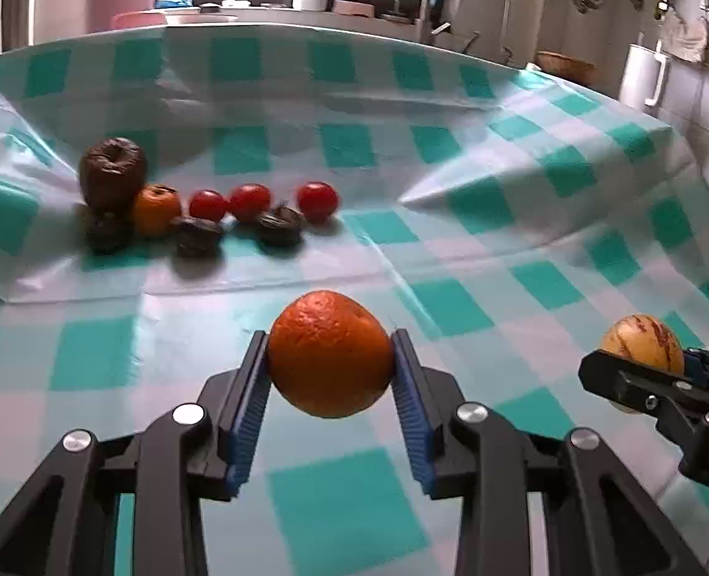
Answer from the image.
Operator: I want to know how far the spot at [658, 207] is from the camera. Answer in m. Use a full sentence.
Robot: From the lens, the spot at [658, 207] is about 0.339 m away.
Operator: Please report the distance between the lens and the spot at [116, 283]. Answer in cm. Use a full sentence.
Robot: The camera sees the spot at [116, 283] at a depth of 23.2 cm.
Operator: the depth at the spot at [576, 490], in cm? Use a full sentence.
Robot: In this image, the depth of the spot at [576, 490] is roughly 5.8 cm.
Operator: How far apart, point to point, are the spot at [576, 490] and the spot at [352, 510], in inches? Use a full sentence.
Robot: The spot at [576, 490] and the spot at [352, 510] are 4.5 in apart.
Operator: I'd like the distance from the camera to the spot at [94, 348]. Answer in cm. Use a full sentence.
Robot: Looking through the camera, the spot at [94, 348] is about 18.5 cm away.
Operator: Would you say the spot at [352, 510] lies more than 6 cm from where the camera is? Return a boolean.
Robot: true
